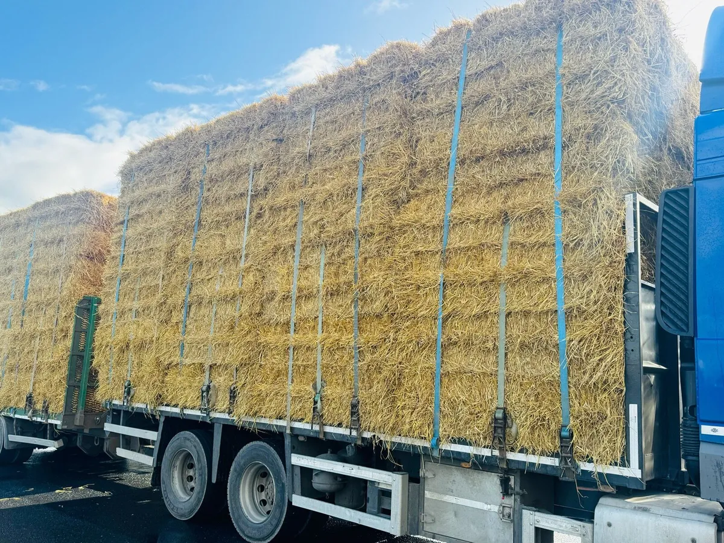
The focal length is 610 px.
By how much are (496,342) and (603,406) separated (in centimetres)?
99

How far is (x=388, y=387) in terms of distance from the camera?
5750 millimetres

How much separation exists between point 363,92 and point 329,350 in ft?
9.60

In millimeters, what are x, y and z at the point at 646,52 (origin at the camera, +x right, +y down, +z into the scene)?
(2293, -1763, 4891)

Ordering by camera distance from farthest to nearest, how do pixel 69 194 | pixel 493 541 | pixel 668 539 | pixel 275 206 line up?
pixel 69 194
pixel 275 206
pixel 493 541
pixel 668 539

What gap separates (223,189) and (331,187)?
2.26 m

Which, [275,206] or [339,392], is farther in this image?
[275,206]

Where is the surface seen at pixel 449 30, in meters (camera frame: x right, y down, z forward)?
(0.89, -2.45, 6.17)

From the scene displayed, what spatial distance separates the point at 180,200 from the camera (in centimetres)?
919

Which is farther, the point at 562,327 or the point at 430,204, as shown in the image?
the point at 430,204

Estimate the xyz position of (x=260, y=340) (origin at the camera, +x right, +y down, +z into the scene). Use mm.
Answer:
(-1196, 818, 7180)

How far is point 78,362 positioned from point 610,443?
934 cm

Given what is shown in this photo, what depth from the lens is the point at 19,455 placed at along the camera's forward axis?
41.1ft

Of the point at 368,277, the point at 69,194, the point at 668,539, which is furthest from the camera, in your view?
the point at 69,194

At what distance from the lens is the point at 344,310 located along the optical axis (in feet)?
20.9

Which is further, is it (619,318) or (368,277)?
(368,277)

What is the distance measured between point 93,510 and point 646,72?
8880 mm

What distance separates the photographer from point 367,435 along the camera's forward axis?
5938 mm

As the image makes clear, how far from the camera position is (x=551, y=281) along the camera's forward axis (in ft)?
15.7

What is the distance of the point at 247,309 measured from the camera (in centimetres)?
744

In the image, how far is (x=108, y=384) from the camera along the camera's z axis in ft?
31.6

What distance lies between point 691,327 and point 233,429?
5.55 meters

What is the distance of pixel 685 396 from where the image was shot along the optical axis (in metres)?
4.70
